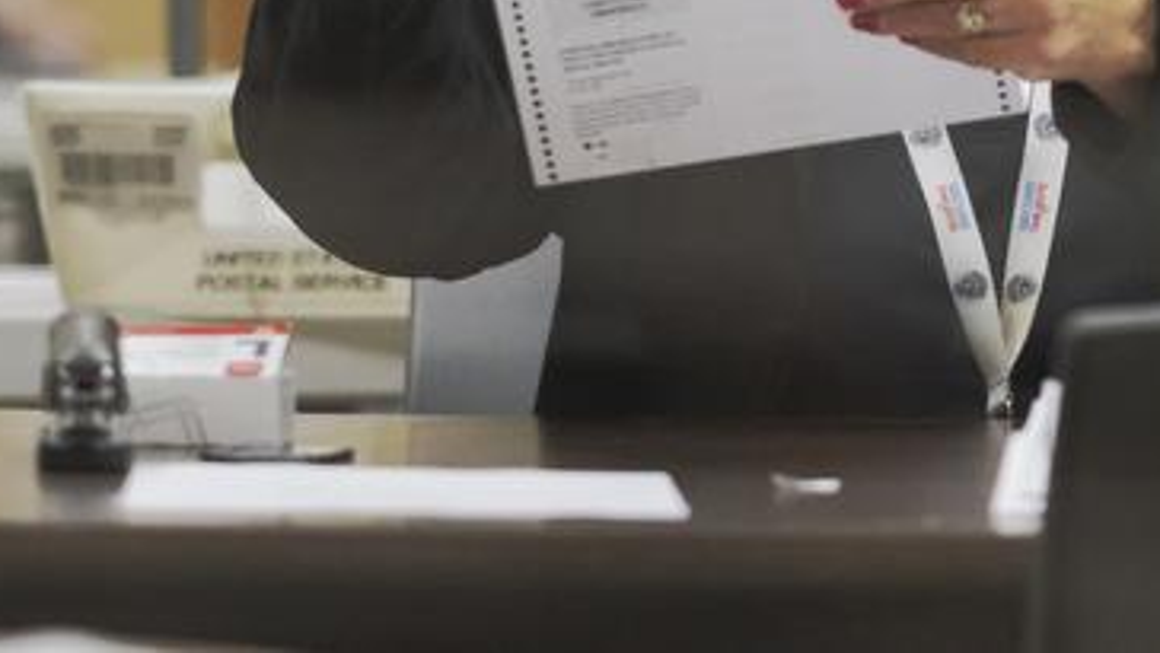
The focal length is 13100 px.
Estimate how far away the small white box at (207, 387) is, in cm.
522.7
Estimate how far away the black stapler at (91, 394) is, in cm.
518.1
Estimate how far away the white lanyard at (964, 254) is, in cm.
541.1
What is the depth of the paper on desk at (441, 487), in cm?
509.0
